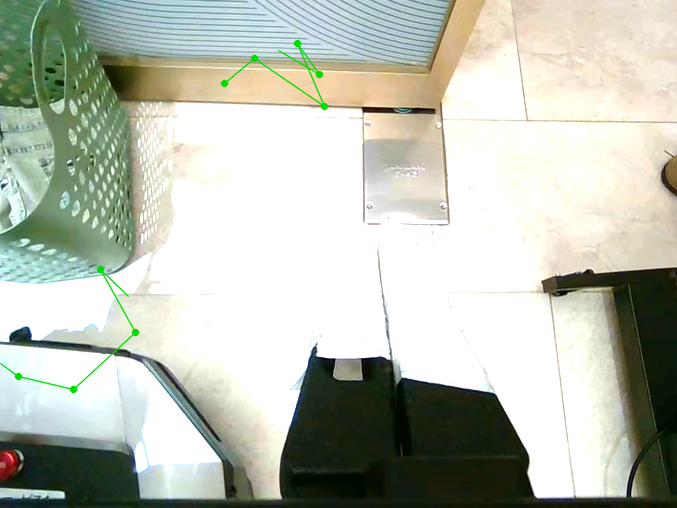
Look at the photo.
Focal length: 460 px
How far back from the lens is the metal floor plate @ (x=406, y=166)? Approx. 0.794 m
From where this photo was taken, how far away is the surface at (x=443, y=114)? Approx. 0.822 m
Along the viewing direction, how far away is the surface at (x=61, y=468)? Approx. 0.423 m
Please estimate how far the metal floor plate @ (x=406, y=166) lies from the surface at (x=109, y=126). Approx. 0.481 m
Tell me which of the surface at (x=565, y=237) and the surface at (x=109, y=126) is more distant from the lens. The surface at (x=565, y=237)
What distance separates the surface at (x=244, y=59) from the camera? Approx. 0.727 m
